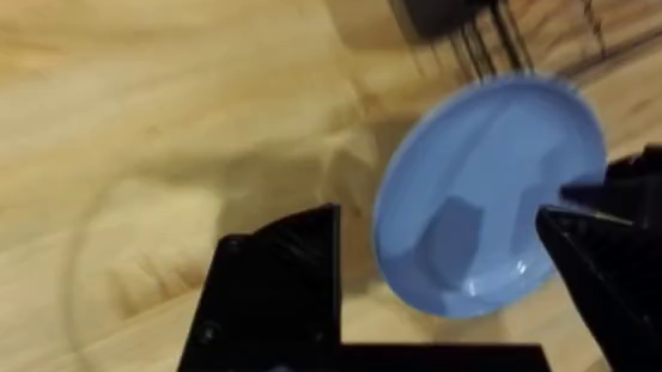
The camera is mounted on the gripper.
[request] What depth would a depth sensor at the camera report for the plate near x=487, y=194?
Options: 661mm | 1448mm | 302mm | 138mm
[reply] 302mm
[request] So how much further back is the point at x=138, y=270 than the point at x=448, y=215, then?
Options: 97mm | 163mm
[reply] 97mm
[request] Tell me the distance between the camera and the point at x=546, y=140.
Options: 533mm | 292mm | 88mm | 160mm
[reply] 292mm
[request] How far are the plate near x=487, y=194 and the point at x=19, y=300 from each other?
Options: 268mm | 563mm | 185mm | 388mm
[reply] 388mm
[request] What depth does the camera see the point at x=199, y=178 at?
Options: 599mm | 415mm | 287mm | 865mm
[reply] 415mm
[request] How far does the point at x=210, y=89 lie from the point of view of this shot?
Options: 277mm | 423mm
[reply] 423mm
